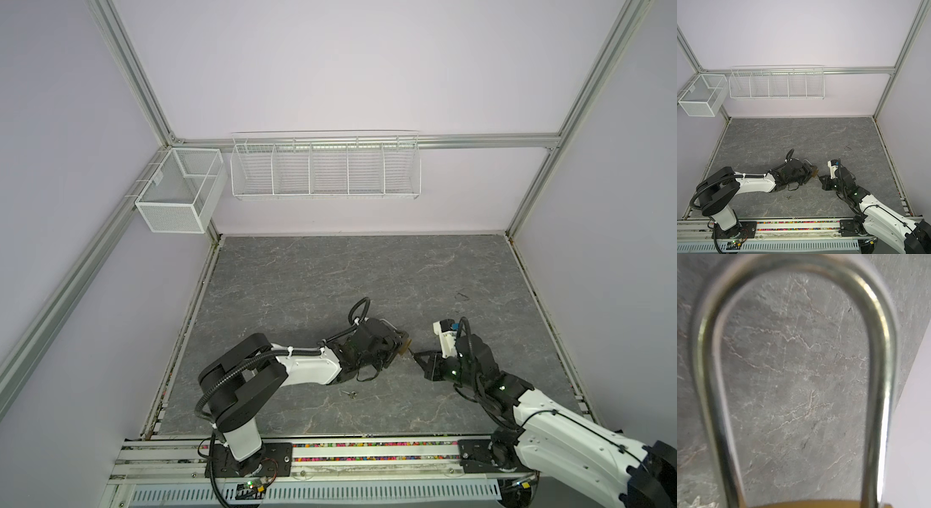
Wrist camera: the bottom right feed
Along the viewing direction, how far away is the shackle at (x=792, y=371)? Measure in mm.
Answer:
About 178 mm.
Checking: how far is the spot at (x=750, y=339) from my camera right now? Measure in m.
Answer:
About 0.138 m.
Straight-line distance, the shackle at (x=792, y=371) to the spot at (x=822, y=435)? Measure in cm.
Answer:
About 9.8 cm.
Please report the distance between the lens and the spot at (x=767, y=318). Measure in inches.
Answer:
About 5.7 in.
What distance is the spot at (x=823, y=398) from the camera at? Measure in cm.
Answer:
About 23.2 cm.
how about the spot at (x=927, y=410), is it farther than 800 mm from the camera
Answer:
No.
